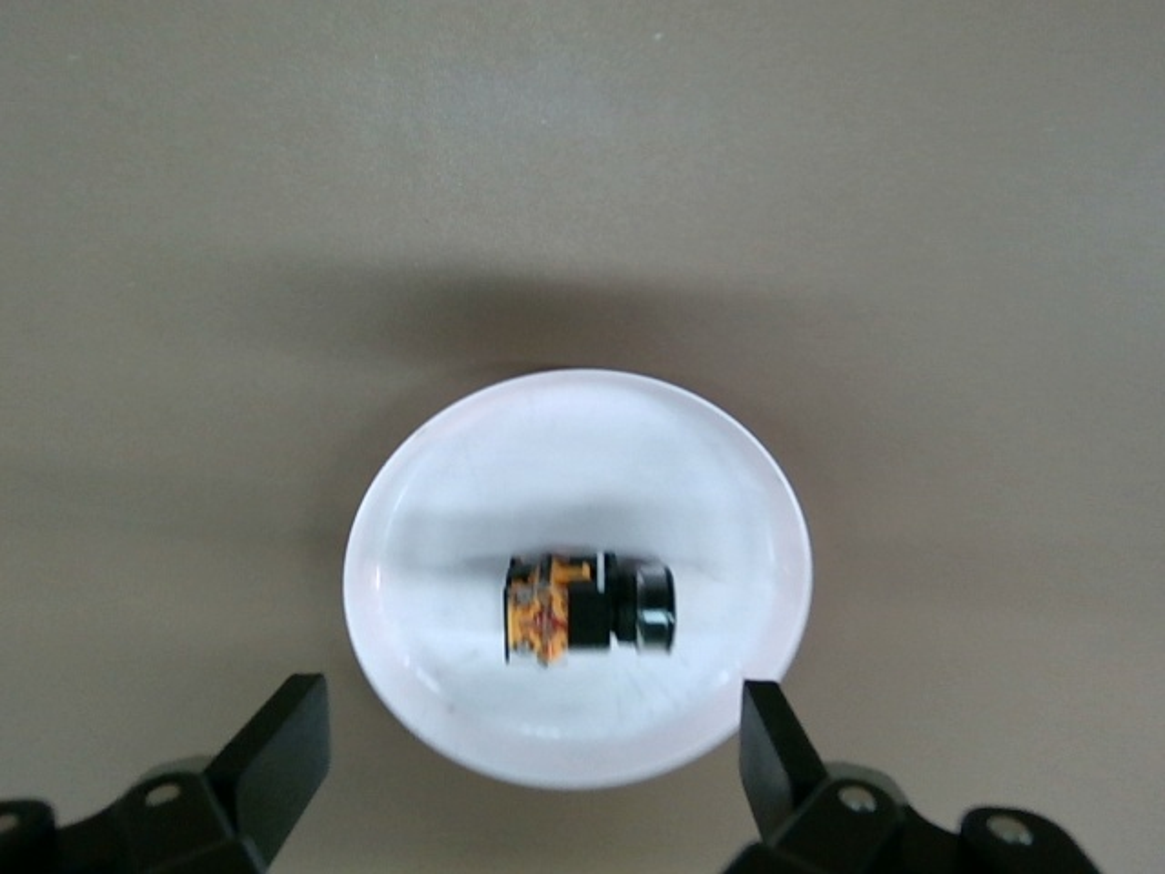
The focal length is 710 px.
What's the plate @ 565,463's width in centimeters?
18.4
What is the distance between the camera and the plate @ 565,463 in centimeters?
28.0
